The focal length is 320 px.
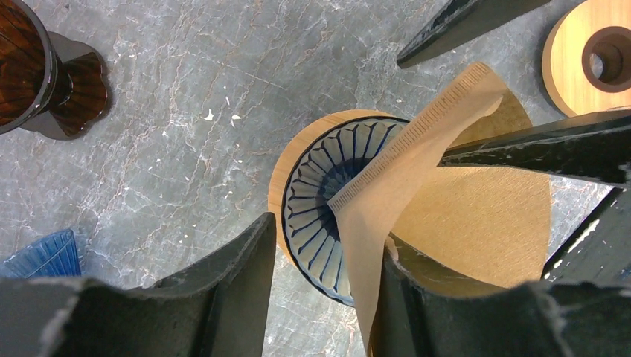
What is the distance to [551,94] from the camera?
305 millimetres

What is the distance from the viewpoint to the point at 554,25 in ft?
1.043

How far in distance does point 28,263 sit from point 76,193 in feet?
0.245

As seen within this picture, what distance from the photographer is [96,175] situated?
0.304m

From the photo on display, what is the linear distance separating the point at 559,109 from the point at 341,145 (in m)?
0.257

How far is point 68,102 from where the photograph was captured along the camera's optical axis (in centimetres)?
28.7

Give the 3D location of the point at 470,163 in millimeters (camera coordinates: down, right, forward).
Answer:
(-6, 56, 120)

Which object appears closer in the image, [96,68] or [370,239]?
[370,239]

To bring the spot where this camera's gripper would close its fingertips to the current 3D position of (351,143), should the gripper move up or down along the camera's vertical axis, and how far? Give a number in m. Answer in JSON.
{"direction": "up", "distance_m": 0.039}

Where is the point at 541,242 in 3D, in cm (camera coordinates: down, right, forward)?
(2.8, 9.7, 14.0)

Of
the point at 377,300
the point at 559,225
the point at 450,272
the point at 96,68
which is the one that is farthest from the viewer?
the point at 559,225

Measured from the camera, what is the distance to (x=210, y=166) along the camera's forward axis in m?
0.309

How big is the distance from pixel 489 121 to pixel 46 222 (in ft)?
1.243

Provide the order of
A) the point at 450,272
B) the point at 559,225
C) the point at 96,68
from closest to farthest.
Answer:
1. the point at 450,272
2. the point at 96,68
3. the point at 559,225

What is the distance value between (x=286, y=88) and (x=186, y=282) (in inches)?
10.31

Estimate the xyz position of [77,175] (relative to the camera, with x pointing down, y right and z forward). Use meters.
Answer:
(-0.003, -0.231, 0.304)

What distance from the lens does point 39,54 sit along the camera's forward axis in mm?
276

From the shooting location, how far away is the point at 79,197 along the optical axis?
305 millimetres

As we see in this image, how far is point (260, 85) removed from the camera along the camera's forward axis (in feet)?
1.011

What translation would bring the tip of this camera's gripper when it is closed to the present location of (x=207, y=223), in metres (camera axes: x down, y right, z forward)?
(0.024, -0.108, 0.162)

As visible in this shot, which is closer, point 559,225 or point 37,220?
point 37,220

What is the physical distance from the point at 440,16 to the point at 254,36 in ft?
0.767

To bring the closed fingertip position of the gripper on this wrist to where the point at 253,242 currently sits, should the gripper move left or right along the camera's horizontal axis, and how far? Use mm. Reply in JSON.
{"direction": "left", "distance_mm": 20}

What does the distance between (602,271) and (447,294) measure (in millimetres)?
387

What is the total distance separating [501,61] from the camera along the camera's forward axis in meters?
0.317

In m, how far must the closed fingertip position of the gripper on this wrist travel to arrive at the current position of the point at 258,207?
0.174
